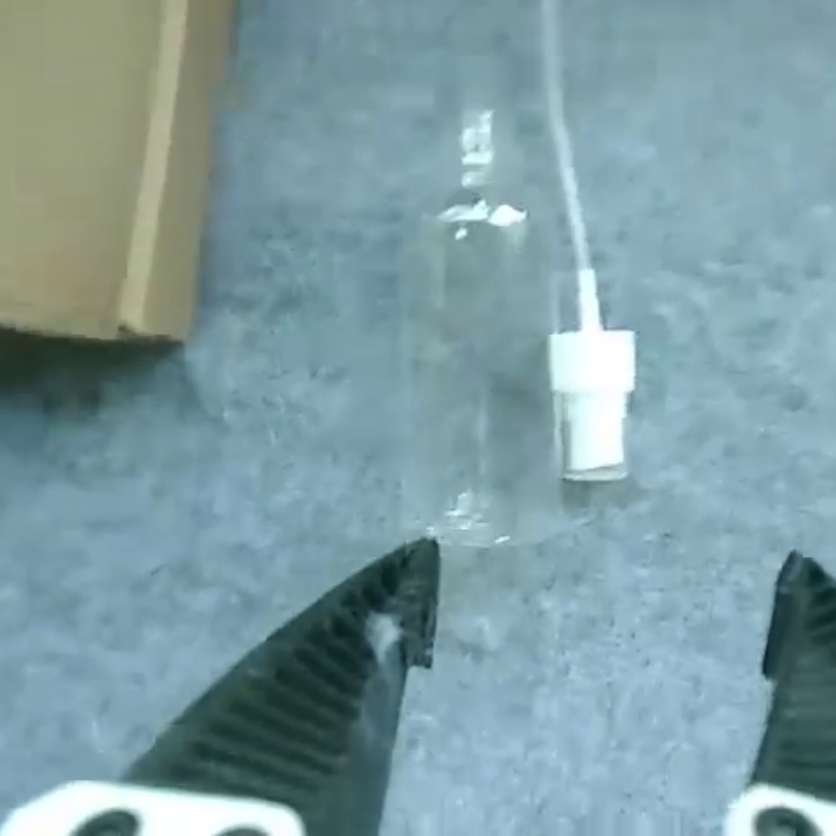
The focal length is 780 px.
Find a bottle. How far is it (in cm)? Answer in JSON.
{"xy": [479, 479], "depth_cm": 22.7}
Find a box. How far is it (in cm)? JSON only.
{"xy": [74, 105], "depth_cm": 21.5}
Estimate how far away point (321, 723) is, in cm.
8.9
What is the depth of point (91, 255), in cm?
21.4
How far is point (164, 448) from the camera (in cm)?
21.9
